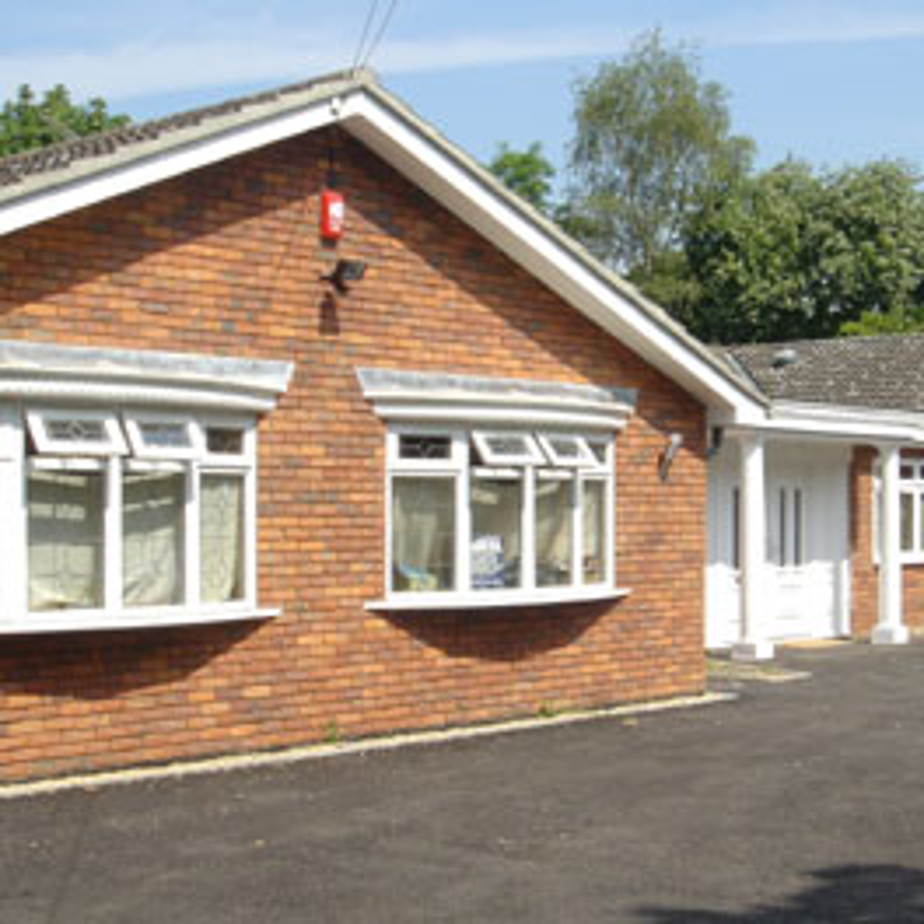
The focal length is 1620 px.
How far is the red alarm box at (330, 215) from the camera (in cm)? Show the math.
Opposite edges: (332, 188), (331, 242)
Real span ≈ 38.2 cm
Apparent span = sqrt((332 - 331)^2 + (242 - 188)^2) = 54 px
Depth = focal length * real span / apparent span = 1620 * 38.2 / 54 = 1146.0 cm
